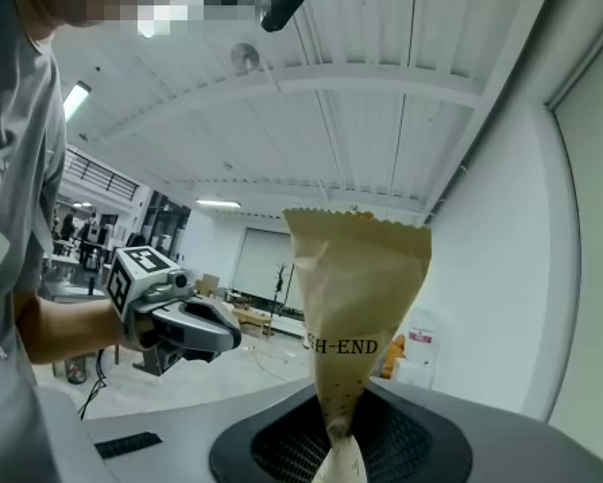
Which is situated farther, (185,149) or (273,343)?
(273,343)

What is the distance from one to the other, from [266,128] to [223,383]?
287.4 cm

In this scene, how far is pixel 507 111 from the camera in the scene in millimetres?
831

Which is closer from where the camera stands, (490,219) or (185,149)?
(490,219)

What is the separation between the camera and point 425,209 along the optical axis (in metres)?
2.468

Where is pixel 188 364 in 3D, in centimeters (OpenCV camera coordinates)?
(-148.5, 145.5, 219.8)

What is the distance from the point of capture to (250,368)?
2.492 metres

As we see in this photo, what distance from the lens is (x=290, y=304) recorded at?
454.2 centimetres

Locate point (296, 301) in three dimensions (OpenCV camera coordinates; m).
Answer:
(-0.149, 1.346, 4.520)

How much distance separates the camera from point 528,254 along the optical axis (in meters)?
0.553

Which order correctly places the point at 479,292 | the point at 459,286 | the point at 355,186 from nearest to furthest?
1. the point at 479,292
2. the point at 459,286
3. the point at 355,186

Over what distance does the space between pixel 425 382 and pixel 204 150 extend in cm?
390.0

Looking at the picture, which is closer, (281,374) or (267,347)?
(281,374)

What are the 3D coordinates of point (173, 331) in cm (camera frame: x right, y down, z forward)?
(-15.5, 9.8, 21.6)

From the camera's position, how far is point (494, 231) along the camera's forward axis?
897 millimetres

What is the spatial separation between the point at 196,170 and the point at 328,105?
2959 millimetres

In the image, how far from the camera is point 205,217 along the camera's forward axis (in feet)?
18.434

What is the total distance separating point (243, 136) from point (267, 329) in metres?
3.634

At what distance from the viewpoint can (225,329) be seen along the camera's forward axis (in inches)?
9.01

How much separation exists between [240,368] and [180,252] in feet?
14.264

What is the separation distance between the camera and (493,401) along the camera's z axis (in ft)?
1.515

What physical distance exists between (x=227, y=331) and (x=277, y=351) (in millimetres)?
3672

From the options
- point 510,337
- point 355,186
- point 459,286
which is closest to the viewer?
point 510,337
